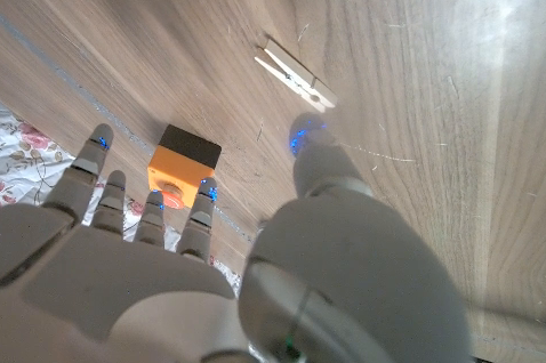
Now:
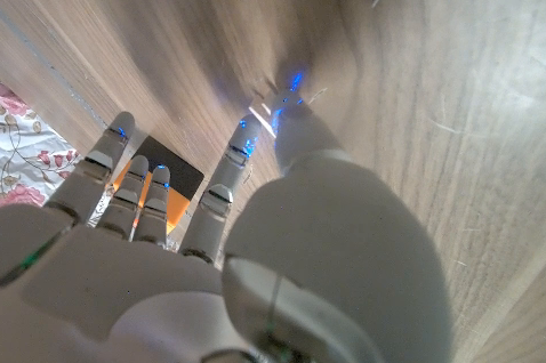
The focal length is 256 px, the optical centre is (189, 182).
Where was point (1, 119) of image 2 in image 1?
[28, 154]
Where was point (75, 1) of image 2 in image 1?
[107, 17]
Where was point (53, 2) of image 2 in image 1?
[86, 24]
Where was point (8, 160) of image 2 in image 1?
[37, 190]
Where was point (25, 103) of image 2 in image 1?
[46, 136]
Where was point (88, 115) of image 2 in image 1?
[110, 125]
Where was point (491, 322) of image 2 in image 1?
[487, 198]
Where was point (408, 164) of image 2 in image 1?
[380, 66]
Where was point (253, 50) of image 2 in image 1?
[251, 12]
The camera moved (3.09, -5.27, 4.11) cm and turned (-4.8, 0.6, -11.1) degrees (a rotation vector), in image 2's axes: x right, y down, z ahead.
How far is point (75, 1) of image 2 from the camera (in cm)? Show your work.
Same point in image 1: (107, 17)
Lens distortion: small, but non-square pixels can throw off triangulation
Estimated depth ≈ 17.5 cm
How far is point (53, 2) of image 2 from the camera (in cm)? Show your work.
Same point in image 1: (86, 24)
Lens distortion: small, but non-square pixels can throw off triangulation
Estimated depth ≈ 19.0 cm
